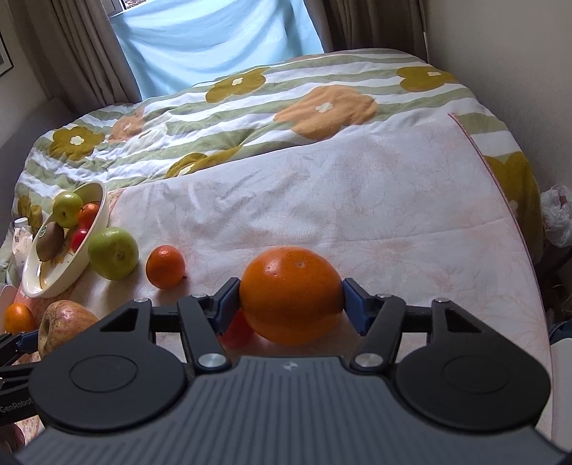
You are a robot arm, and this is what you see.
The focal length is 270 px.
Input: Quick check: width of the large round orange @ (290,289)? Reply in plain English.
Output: A grasp on the large round orange @ (290,289) requires a jaw opening of about 5.0 centimetres.
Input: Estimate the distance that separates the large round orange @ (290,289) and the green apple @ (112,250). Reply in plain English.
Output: The distance from the large round orange @ (290,289) to the green apple @ (112,250) is 18.4 centimetres.
